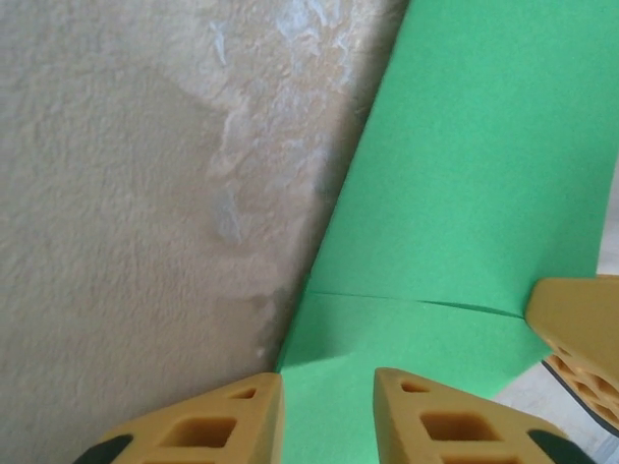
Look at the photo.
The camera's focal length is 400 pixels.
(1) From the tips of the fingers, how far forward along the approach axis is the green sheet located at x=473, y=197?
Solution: 0.038 m.
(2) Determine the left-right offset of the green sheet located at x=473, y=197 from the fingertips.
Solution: Right 0.042 m.
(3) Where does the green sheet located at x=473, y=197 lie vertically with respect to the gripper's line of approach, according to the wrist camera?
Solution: Up 0.033 m.
